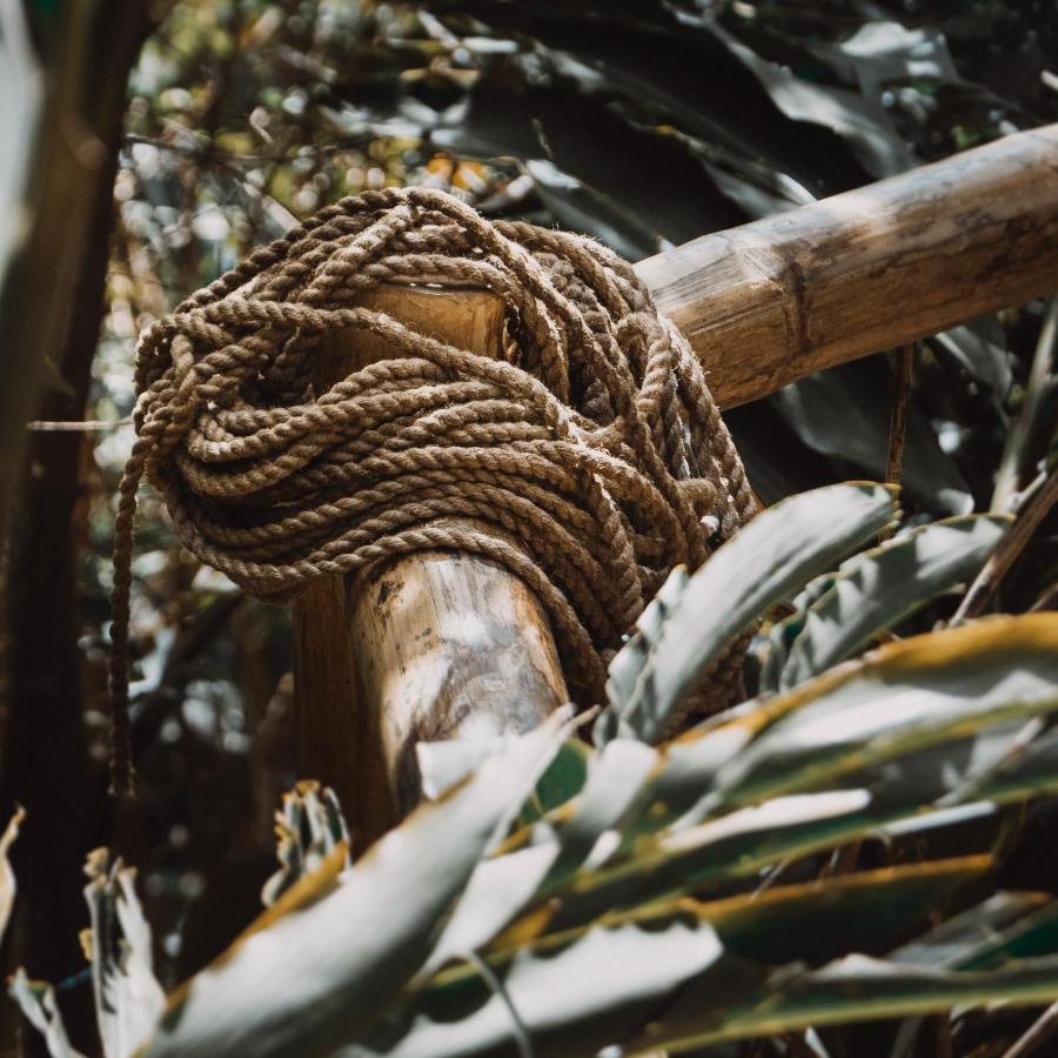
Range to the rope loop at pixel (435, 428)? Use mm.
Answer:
880 mm.
